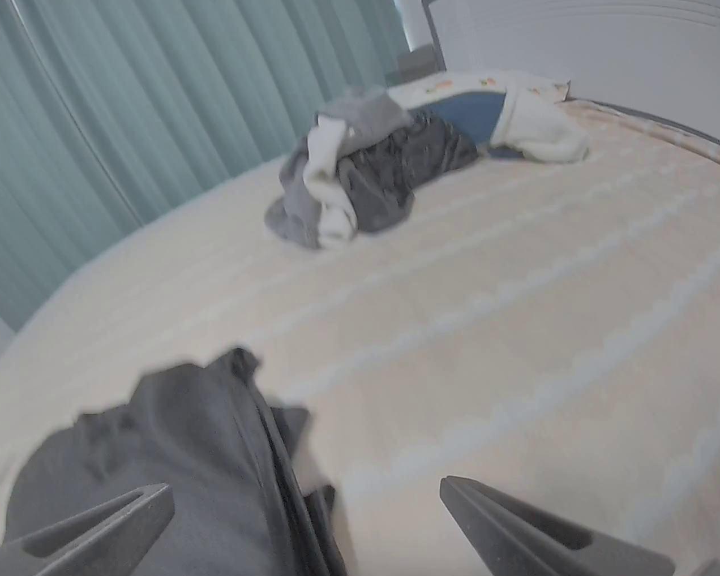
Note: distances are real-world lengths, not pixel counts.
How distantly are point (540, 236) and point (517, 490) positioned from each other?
218 millimetres

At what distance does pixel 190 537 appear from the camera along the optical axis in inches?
3.86

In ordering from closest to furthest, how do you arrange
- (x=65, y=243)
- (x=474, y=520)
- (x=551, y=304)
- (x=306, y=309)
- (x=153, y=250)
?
(x=474, y=520), (x=551, y=304), (x=306, y=309), (x=153, y=250), (x=65, y=243)

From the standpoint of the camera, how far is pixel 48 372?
0.316m

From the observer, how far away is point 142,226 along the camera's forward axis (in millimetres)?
1393

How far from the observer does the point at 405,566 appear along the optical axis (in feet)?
0.296

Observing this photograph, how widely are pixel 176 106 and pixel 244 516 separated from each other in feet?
5.575

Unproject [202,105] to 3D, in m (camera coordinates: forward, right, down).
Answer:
(1.221, -0.716, -0.934)

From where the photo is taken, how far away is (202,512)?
108mm

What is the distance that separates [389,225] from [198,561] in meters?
0.327

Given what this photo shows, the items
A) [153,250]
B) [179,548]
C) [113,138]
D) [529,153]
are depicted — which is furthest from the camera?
[113,138]

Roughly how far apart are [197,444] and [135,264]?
694 mm

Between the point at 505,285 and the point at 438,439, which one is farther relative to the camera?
the point at 505,285

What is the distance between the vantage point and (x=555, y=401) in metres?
0.136

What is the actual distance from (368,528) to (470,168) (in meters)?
0.456

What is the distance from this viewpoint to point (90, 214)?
4.105 ft

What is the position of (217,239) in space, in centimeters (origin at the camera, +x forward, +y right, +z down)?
(49.8, -25.5, -9.6)

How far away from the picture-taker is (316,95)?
1.366m

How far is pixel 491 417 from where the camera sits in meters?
0.139

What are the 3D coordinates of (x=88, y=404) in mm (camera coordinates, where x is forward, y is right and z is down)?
(223, -303, 121)

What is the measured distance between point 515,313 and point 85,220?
2.023 metres

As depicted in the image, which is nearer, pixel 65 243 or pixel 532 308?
pixel 532 308
